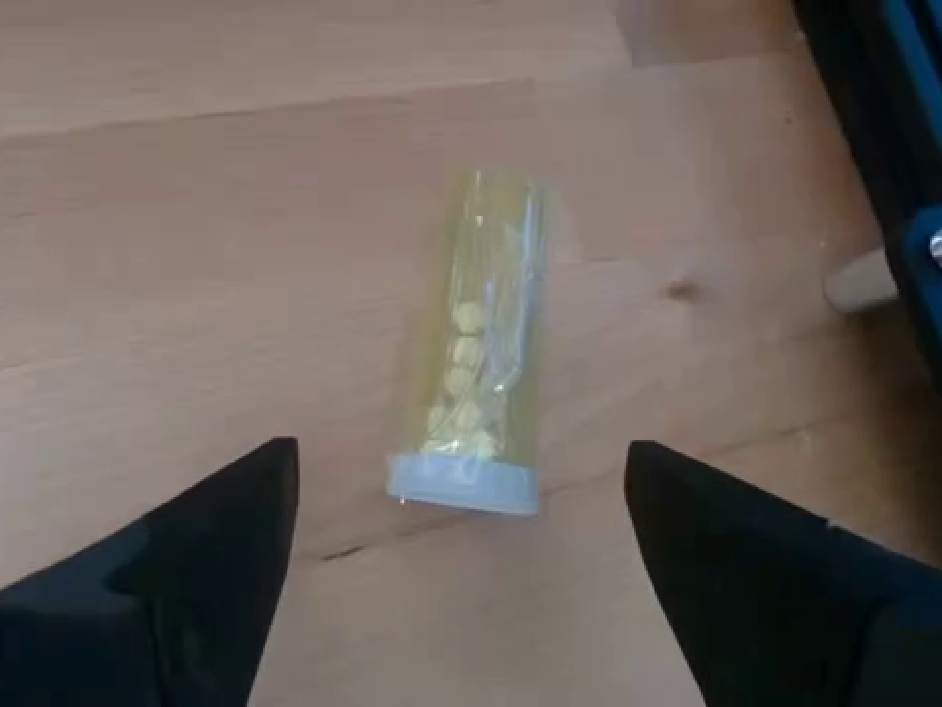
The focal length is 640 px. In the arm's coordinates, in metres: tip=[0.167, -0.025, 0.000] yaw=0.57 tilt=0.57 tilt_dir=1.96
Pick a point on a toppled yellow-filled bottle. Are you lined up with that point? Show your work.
Toppled yellow-filled bottle: at (462, 460)
Spot straight below the gripper: (458, 459)
Error right in the picture: about 0.001 m
Error up in the picture: about 0.000 m
Picture right, in the arm's axes = (cos(yaw), sin(yaw)) = (cos(0.57), sin(0.57)) = (0.842, 0.540)
Picture up, in the arm's axes = (-sin(yaw), cos(yaw)) = (-0.540, 0.842)
Move = error right * picture right + error up * picture up = 0.001 * (0.842, 0.540) + 0.000 * (-0.540, 0.842) = (0.001, 0.001) m
Target = tip + move = (0.167, -0.025) + (0.001, 0.001) = (0.168, -0.024) m
Length of the move = sqrt(0.001^2 + 0.001^2) = 0.001 m
Lined up (within 0.02 m)? 0.001 < 0.02, so yes
